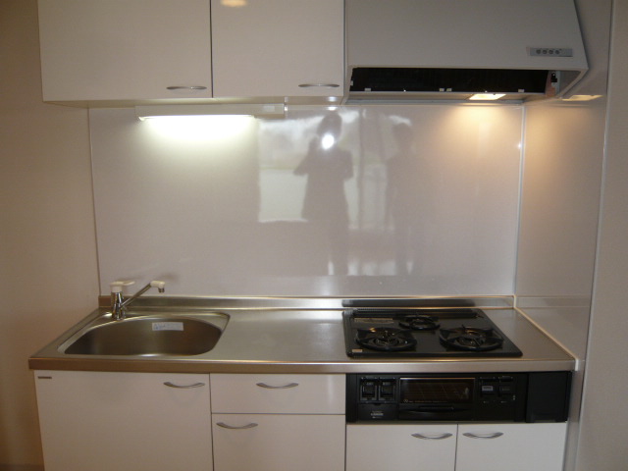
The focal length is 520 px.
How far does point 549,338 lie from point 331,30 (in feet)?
5.02

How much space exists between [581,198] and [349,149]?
102 cm

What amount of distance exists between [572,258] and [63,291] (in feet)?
7.56

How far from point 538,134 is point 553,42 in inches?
17.9

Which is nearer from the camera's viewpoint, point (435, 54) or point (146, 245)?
point (435, 54)

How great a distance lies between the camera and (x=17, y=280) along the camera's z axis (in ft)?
8.46

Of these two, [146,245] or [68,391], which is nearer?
[68,391]

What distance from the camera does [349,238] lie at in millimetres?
2500

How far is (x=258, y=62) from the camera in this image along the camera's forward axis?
80.7 inches

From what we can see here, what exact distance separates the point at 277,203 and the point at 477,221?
96 centimetres

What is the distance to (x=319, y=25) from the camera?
2033 millimetres

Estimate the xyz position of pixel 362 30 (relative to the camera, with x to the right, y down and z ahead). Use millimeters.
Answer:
(182, -765, 1939)

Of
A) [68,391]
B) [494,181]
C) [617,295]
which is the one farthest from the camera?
[494,181]

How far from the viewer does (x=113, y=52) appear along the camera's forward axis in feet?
6.78

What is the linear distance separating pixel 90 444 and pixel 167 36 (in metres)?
1.63

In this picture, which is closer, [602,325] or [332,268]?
[602,325]

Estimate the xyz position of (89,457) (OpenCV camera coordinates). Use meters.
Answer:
(-0.89, 0.88, 2.05)

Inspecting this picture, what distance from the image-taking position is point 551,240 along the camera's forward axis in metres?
2.11

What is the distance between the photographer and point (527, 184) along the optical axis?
2.39 m

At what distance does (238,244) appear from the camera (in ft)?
8.22

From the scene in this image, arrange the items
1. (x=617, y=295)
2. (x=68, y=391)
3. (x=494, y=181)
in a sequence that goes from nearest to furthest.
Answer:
(x=617, y=295) → (x=68, y=391) → (x=494, y=181)

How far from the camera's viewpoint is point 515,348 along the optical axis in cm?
203

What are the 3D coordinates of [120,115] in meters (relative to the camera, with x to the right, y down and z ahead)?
(-0.91, -0.56, 2.43)
